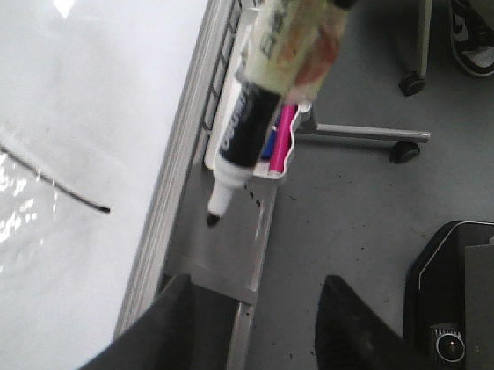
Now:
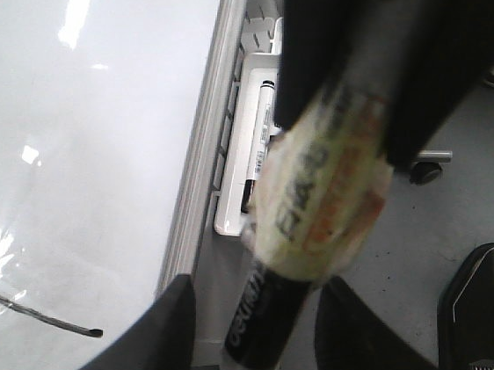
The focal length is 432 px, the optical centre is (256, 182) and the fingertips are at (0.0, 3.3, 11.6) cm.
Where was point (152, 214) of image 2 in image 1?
[155, 120]
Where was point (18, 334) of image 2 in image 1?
[42, 198]
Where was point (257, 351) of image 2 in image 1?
[239, 148]
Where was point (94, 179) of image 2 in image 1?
[108, 82]
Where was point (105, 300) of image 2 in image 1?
[114, 185]
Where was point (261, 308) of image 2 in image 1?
[245, 114]
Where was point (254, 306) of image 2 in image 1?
[241, 114]
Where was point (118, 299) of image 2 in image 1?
[124, 186]
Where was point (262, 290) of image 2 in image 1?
[247, 100]
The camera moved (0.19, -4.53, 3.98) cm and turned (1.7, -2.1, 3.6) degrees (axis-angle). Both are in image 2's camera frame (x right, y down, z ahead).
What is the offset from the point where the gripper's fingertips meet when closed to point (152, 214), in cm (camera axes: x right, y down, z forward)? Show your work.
Same point in image 1: (155, 120)
Lens distortion: small
With the camera's turn undone = (155, 120) rotated by (-1.7, 2.1, -3.6) degrees = (169, 139)
Parallax in y = 139 - 214 = -75 px
Pixels from centre = 139 - 182 = -43 px
Depth = (focal length · move down - pixels from centre · move ahead) / parallax = (432 · (-4.53) - (-43) · 3.98) / (-75) = (-1956.96 - (-171.14)) / (-75) = -1785.82 / (-75) = 23.8 cm
Right of the camera = (x - centre x) · depth / focal length = (152 - 256) · 23.8 / 432 = -5.7 cm
Down from the camera = (y - centre y) · depth / focal length = (214 - 182) · 23.8 / 432 = 1.8 cm
Offset = (right, down, depth) - fingertips = (-5.7, 1.8, 23.8) - (0.0, 3.3, 11.6) = (-5.7, -1.5, 12.2) cm
Between the fingers? no
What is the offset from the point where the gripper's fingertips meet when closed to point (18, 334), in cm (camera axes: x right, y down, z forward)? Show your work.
Same point in image 1: (42, 198)
Lens distortion: small
With the camera's turn undone = (42, 198) rotated by (-1.7, 2.1, -3.6) degrees = (63, 223)
Parallax in y = 223 - 334 = -111 px
Pixels from centre = 223 - 182 = 41 px
Depth = (focal length · move down - pixels from centre · move ahead) / parallax = (432 · (-4.53) - 41 · 3.98) / (-111) = (-1956.96 - 163.18) / (-111) = -2120.14 / (-111) = 19.1 cm
Right of the camera ≈ -10.4 cm
Down from the camera ≈ 6.6 cm
Offset = (right, down, depth) - fingertips = (-10.4, 6.6, 19.1) - (0.0, 3.3, 11.6) = (-10.4, 3.3, 7.5) cm
Between the fingers? no
